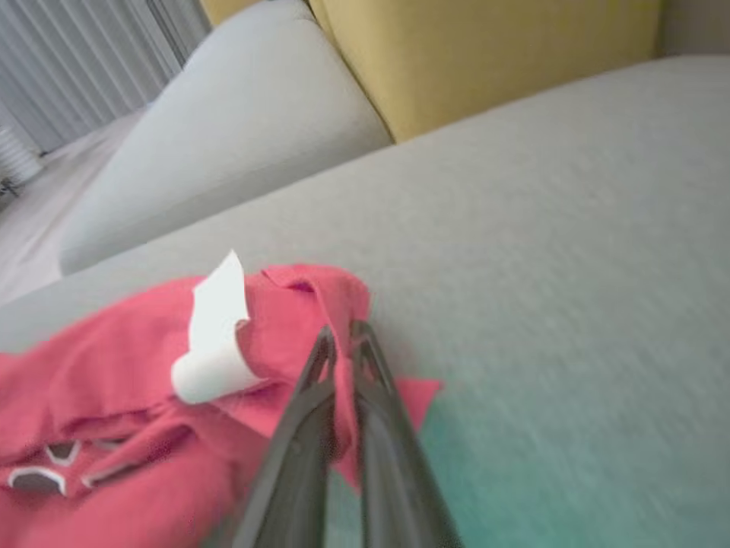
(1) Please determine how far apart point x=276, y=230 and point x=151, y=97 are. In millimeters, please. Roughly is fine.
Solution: ~3755 mm.
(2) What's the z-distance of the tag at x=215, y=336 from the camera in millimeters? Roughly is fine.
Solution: ~109 mm.
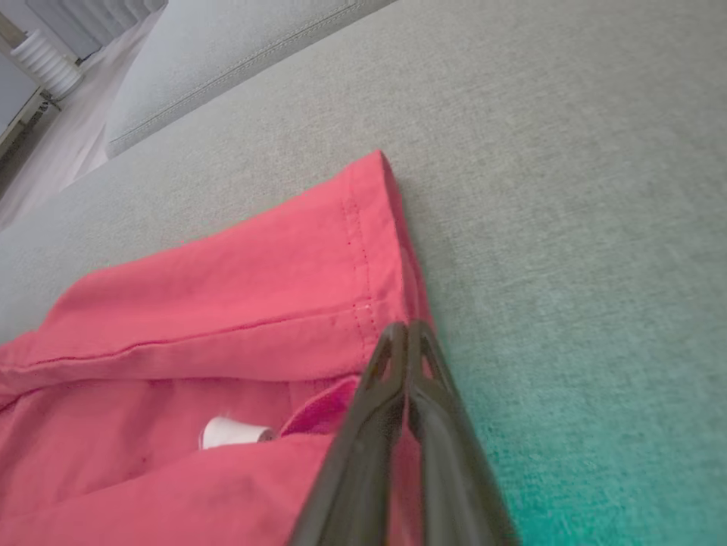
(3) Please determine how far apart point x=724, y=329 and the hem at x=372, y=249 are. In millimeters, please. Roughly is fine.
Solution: ~110 mm.
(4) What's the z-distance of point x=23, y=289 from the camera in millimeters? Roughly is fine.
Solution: ~305 mm.
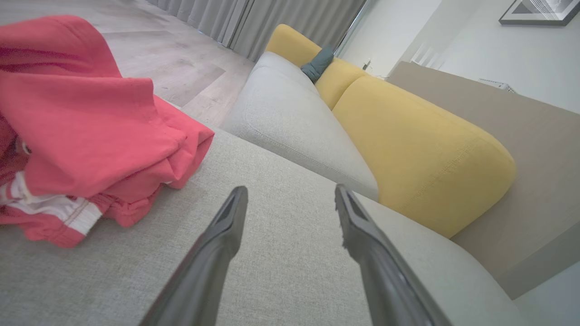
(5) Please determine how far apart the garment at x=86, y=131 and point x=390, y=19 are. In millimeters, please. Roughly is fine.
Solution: ~2795 mm.
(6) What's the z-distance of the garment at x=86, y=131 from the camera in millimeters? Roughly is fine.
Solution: ~147 mm.
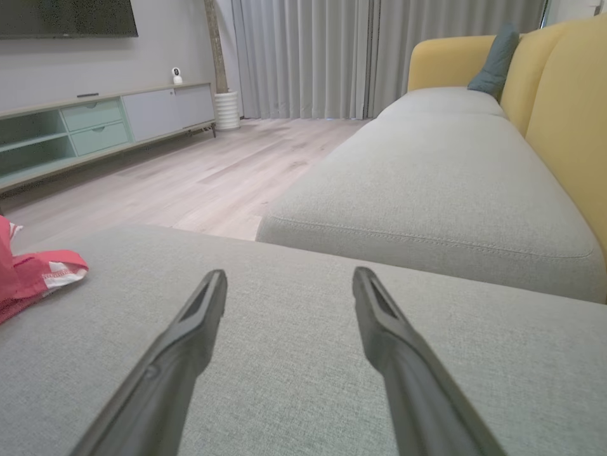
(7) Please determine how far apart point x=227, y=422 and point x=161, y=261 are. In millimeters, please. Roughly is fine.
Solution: ~249 mm.
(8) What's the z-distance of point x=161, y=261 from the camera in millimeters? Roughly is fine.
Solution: ~381 mm.
